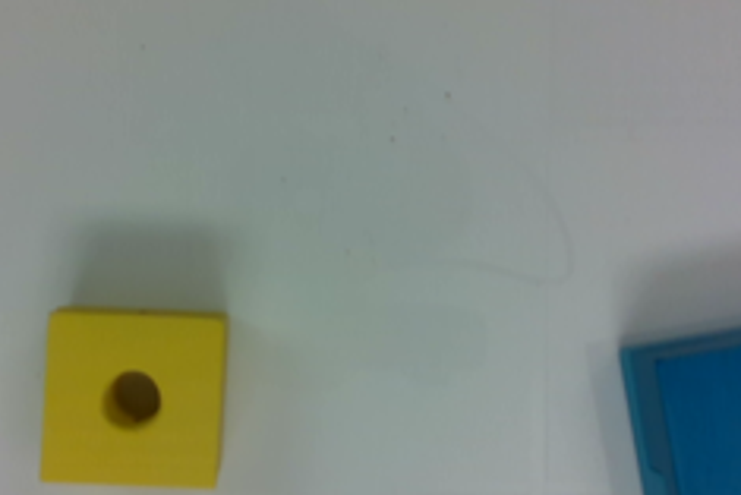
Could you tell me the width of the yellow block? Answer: 5.0cm
